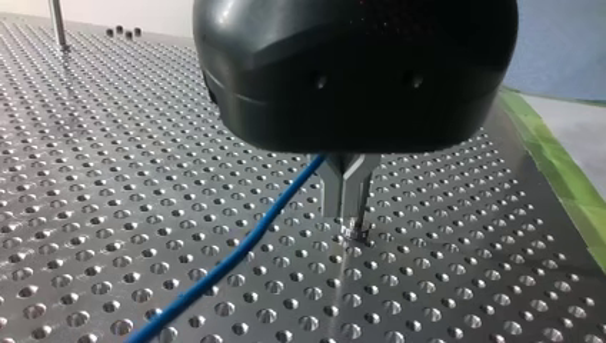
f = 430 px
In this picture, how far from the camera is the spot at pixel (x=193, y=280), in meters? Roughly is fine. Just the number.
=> 0.22
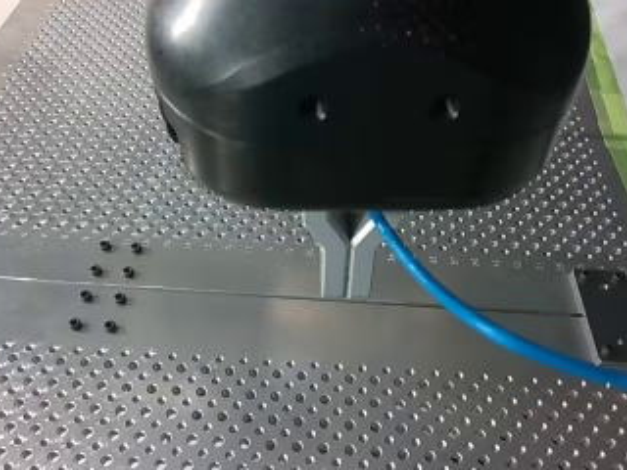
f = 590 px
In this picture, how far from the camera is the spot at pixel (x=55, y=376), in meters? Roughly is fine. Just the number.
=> 0.48
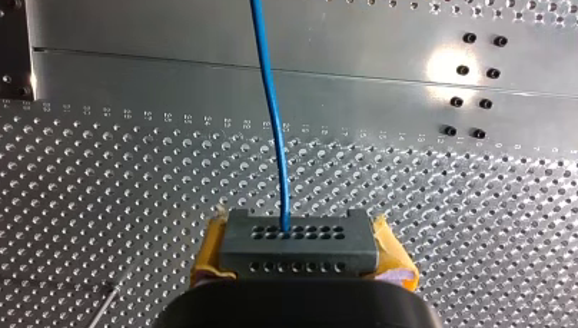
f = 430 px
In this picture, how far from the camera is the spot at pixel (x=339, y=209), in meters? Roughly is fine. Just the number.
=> 0.47
